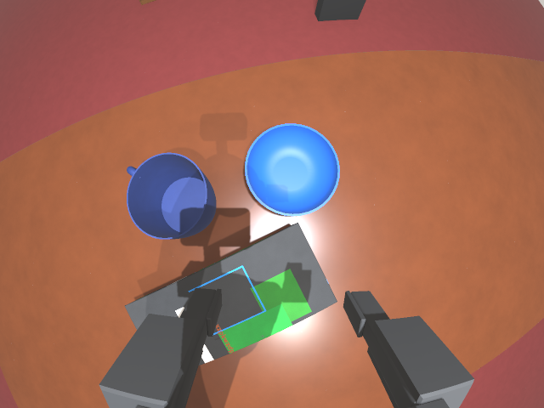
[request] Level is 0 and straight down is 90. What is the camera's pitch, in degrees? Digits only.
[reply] 83
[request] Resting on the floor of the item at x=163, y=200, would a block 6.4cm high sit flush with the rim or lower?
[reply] Yep
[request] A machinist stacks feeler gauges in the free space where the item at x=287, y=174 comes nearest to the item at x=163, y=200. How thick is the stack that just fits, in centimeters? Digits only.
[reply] 4.5
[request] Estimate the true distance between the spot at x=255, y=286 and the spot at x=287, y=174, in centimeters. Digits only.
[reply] 17.0
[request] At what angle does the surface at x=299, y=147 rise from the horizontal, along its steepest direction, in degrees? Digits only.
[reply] 34
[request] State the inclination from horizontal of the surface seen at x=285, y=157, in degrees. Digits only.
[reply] 1
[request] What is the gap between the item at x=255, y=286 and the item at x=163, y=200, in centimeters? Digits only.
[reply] 4.4
